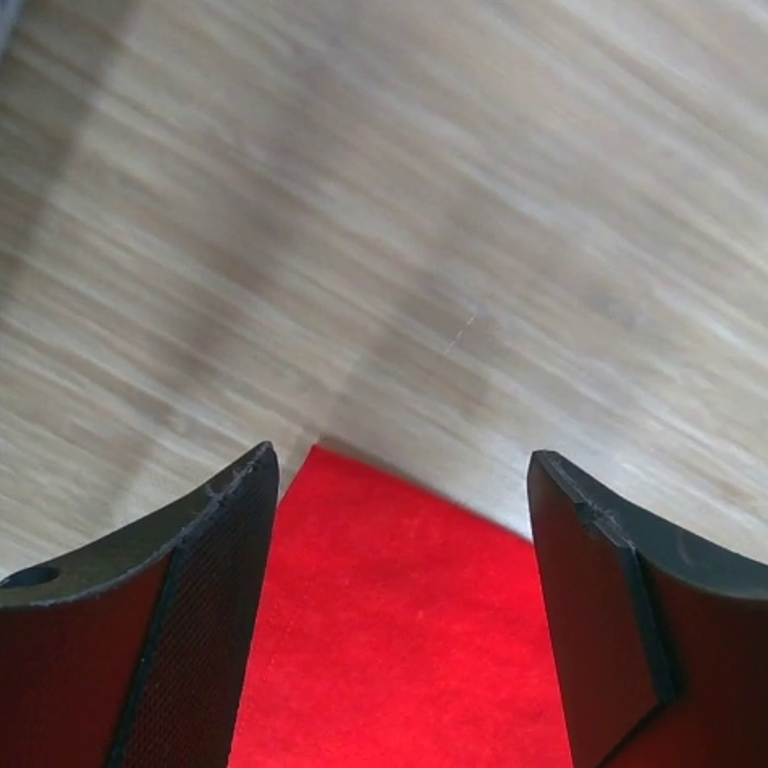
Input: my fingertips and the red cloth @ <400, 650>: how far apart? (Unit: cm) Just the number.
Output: 8.0
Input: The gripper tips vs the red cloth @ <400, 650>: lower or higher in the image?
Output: higher
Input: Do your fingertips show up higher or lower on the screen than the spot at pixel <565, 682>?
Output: higher
